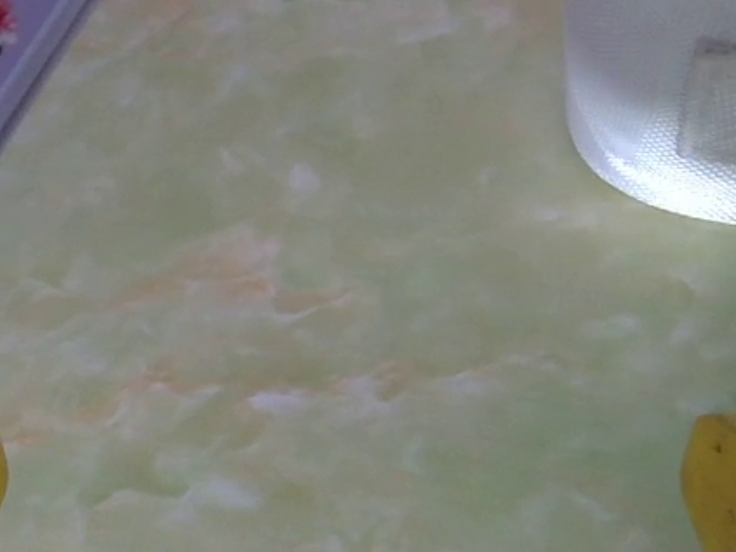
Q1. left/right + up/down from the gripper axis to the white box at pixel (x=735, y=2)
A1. right by 6.7 cm / up by 4.4 cm

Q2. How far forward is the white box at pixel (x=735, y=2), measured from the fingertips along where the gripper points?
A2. approximately 5.0 cm

